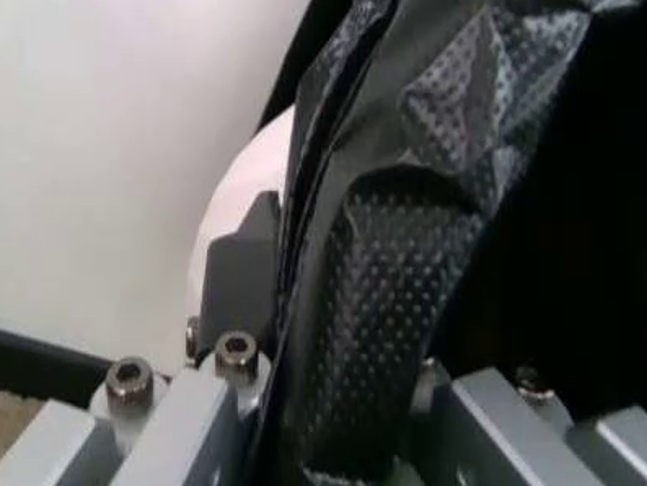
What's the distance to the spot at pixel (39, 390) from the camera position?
Its depth is about 46.0 cm.

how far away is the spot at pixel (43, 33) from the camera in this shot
33.7 cm from the camera.

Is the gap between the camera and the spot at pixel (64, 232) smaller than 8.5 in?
no

